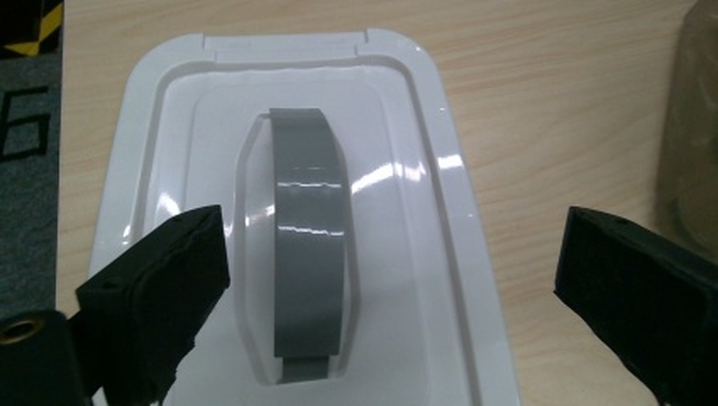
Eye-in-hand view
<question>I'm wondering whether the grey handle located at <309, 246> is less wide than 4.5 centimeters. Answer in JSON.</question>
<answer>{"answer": true}</answer>
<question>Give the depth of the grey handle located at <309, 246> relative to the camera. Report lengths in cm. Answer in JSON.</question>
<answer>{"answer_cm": 12.7}</answer>
